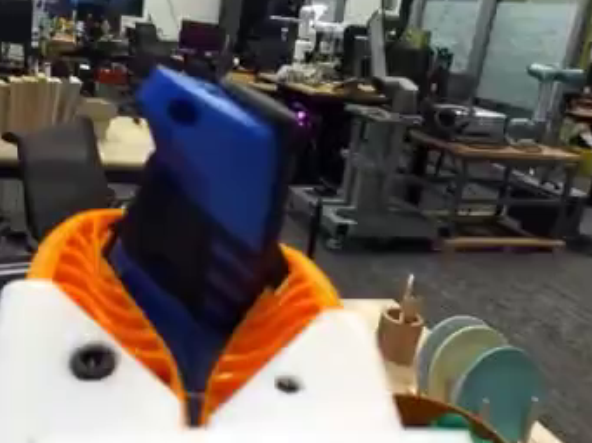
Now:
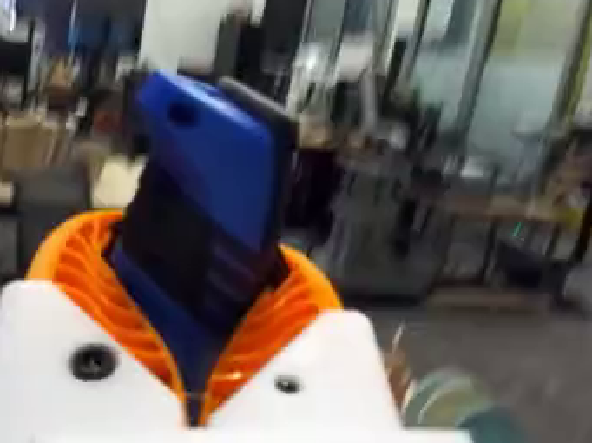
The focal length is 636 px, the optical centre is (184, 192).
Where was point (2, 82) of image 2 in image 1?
[4, 41]
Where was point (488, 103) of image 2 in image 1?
[501, 46]
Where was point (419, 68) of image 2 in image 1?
[429, 13]
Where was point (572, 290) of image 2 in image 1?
[588, 229]
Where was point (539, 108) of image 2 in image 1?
[553, 51]
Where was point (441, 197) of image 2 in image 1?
[455, 140]
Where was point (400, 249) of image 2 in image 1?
[412, 194]
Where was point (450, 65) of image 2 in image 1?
[462, 8]
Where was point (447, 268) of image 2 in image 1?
[460, 210]
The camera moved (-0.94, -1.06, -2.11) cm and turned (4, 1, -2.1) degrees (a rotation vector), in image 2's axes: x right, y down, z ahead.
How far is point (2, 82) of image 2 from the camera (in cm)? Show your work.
Same point in image 1: (4, 41)
Lens distortion: small
Without the rotation = (4, 41) rotated by (-4, -1, 2.1) degrees = (-1, 80)
Disparity in x = -1 - 2 = -3 px, too small to triangulate
Estimated depth ≈ 595.2 cm
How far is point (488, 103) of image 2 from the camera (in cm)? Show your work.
Same point in image 1: (501, 46)
Lens distortion: small
Without the rotation = (501, 46) rotated by (-4, -1, 2.1) degrees = (488, 104)
Disparity in y = 104 - 103 = 1 px, too small to triangulate
Estimated depth ≈ 577.9 cm
